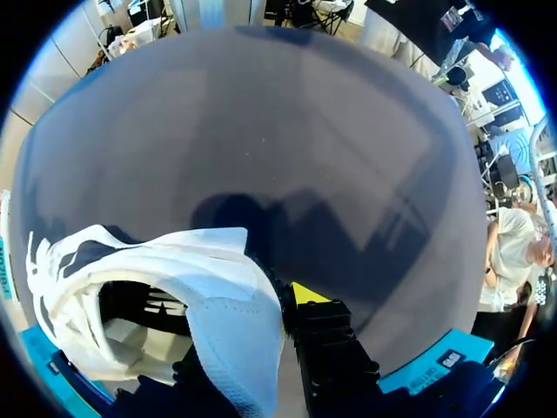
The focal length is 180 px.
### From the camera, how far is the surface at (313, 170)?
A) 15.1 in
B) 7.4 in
B

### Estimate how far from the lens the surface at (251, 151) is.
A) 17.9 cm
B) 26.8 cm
A

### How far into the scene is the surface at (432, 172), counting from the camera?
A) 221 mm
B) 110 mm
A

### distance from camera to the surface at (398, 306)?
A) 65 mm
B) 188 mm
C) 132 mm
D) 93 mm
B

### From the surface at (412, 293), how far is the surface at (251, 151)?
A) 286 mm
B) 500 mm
A

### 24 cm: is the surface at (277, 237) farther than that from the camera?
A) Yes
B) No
B

